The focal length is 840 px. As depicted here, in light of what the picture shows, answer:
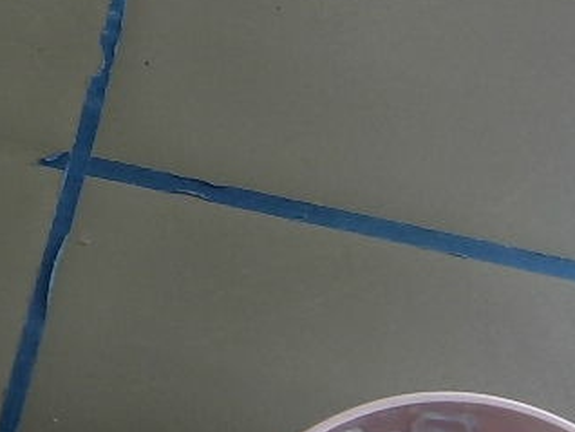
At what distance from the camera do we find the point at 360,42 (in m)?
0.427

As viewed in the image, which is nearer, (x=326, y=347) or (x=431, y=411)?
(x=431, y=411)

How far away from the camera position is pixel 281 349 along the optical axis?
0.403 metres

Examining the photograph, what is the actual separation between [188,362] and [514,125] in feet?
0.655

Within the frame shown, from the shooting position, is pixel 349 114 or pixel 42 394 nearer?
pixel 42 394

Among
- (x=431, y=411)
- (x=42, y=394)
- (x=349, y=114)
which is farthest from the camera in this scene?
(x=349, y=114)

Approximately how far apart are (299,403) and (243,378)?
2.9cm

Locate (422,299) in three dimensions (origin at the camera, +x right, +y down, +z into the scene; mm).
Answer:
(65, 40, 411)

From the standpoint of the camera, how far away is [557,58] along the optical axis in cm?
43.2

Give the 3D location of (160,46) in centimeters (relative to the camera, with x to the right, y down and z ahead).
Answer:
(-6.5, -8.7, 41.9)

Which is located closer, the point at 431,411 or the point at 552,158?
the point at 431,411

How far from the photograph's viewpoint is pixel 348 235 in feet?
1.354

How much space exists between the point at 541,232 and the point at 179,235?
177 millimetres

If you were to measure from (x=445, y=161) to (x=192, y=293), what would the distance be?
0.141 m

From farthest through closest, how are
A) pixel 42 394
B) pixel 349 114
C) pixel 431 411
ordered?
pixel 349 114 > pixel 42 394 > pixel 431 411

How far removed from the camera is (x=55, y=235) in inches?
15.87

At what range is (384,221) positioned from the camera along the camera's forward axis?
415mm

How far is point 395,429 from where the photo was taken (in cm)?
34.6

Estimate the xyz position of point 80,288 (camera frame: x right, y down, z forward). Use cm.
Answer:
(-10.0, 3.5, 40.1)

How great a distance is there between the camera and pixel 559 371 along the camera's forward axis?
41.0cm

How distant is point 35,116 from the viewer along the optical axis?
16.16 inches

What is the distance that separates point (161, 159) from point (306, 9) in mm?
108

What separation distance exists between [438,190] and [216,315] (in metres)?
0.125
